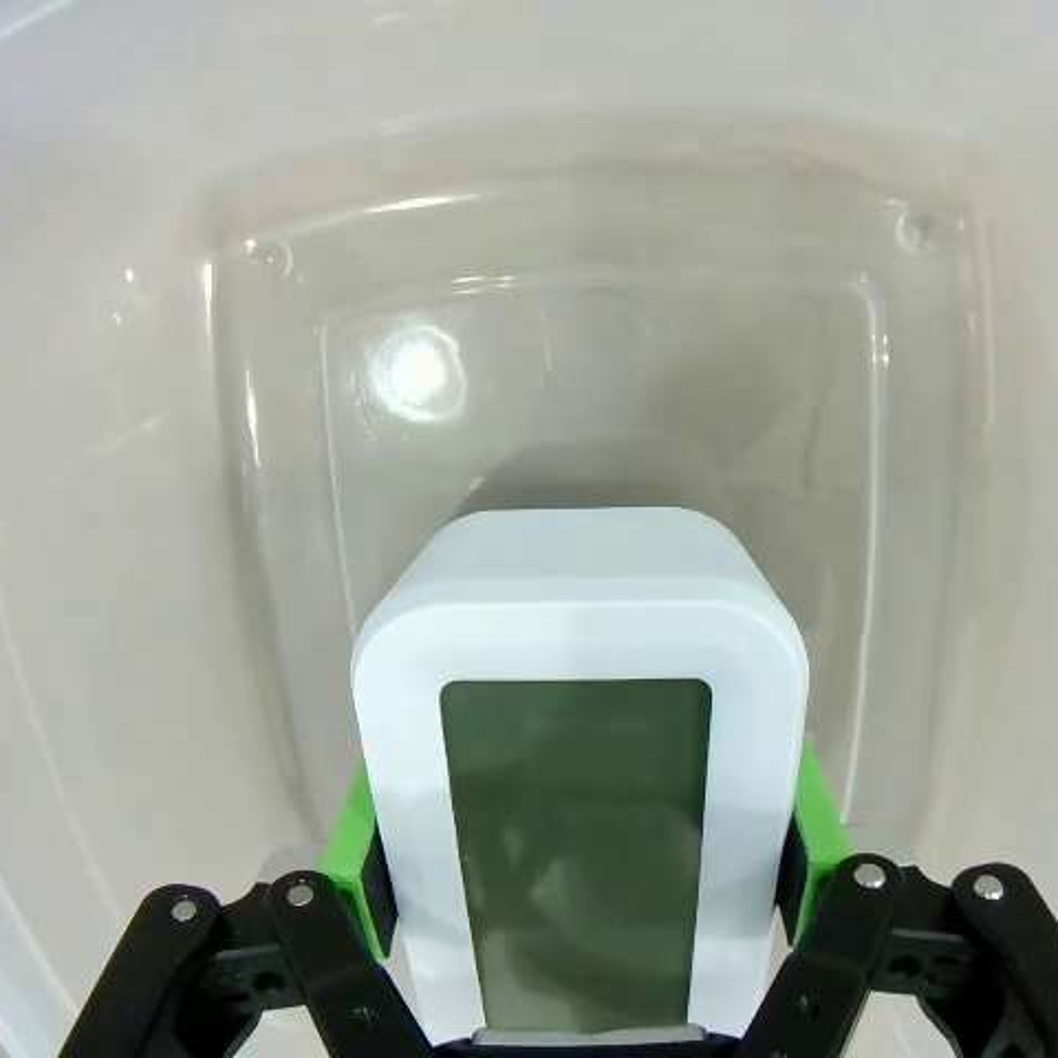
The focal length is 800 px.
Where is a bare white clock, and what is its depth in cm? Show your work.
Pixel: (576, 772)
Edge pixels: (371, 777), (796, 768)
Size in pixels = sqrt((796 - 371)**2 + (777 - 768)**2) = 425 px
Physical size ~ 6.0 cm
Distance from the camera = focal length * physical size / size in pixels = 800 * 6.0 / 425 = 11.3 cm
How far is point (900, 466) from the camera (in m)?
0.16
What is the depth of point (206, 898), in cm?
9.4
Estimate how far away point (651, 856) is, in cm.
11.1
